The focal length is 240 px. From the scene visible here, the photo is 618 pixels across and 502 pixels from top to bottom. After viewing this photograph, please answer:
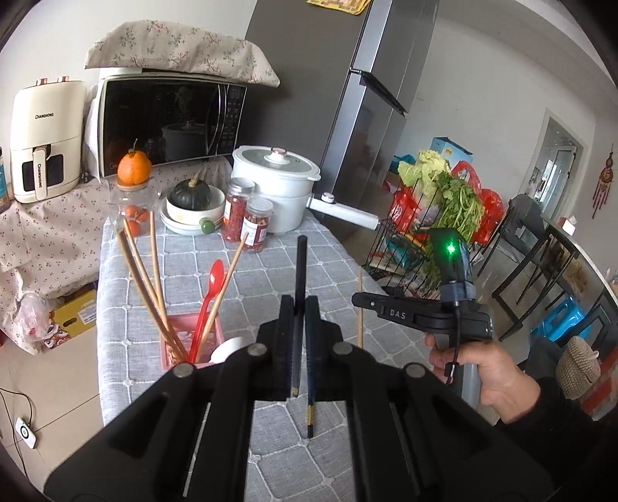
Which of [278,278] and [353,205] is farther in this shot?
[353,205]

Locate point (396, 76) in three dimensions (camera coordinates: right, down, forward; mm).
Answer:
(411, -697, 752)

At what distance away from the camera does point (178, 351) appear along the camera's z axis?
0.788 ft

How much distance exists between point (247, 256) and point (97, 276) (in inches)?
18.66

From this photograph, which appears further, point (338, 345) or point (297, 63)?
point (297, 63)

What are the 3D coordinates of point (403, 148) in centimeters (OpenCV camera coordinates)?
(132.0, -118.9, 260.9)

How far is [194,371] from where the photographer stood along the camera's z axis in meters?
0.065

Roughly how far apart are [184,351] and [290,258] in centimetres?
35.5

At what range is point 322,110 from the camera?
706mm

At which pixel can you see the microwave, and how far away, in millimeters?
[169,121], 499 millimeters

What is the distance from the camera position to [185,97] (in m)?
0.489

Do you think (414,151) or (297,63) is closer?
(297,63)

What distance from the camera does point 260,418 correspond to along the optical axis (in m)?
0.253

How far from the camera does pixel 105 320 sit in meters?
0.284

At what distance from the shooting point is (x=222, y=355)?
0.189 metres

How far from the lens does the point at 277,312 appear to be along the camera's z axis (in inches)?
16.81

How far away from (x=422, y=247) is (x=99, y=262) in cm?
91.4

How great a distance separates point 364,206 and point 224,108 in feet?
3.087
